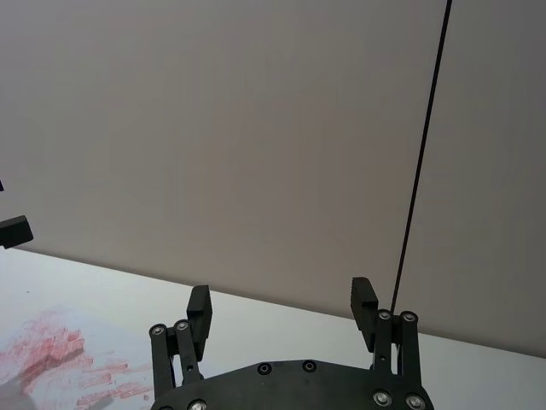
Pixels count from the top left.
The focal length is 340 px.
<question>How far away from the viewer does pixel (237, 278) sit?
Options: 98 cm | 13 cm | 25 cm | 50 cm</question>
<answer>50 cm</answer>
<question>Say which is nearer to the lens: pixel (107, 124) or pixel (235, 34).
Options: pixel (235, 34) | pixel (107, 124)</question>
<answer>pixel (235, 34)</answer>
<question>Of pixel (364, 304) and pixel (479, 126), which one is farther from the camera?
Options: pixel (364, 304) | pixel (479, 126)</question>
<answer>pixel (479, 126)</answer>
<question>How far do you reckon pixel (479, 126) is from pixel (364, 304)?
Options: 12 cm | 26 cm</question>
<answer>26 cm</answer>
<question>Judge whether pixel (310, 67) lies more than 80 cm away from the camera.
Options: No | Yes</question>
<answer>No</answer>
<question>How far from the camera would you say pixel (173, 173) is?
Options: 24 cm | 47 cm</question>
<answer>47 cm</answer>
